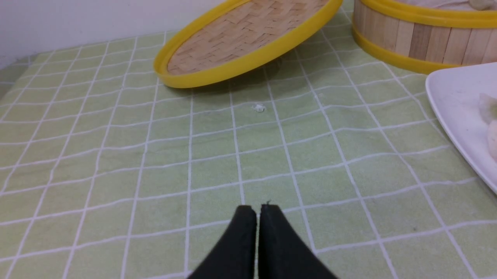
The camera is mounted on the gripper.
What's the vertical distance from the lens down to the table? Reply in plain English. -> The lens's height over the table is 0.236 meters.
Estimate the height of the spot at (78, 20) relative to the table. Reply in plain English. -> Measured up from the table, the spot at (78, 20) is at 0.040 meters.
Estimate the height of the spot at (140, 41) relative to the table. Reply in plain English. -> Measured up from the table, the spot at (140, 41) is at 0.000 meters.
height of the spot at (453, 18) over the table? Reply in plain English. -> Relative to the table, the height of the spot at (453, 18) is 0.067 meters.
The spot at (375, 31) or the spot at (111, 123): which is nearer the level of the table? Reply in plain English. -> Of the spot at (375, 31) and the spot at (111, 123), the spot at (111, 123) is lower.
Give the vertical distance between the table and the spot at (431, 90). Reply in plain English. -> The spot at (431, 90) is 0.024 meters above the table.
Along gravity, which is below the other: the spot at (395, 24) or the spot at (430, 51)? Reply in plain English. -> Of the spot at (395, 24) and the spot at (430, 51), the spot at (430, 51) is lower.
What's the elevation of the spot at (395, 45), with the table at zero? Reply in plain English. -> Measured up from the table, the spot at (395, 45) is at 0.025 meters.
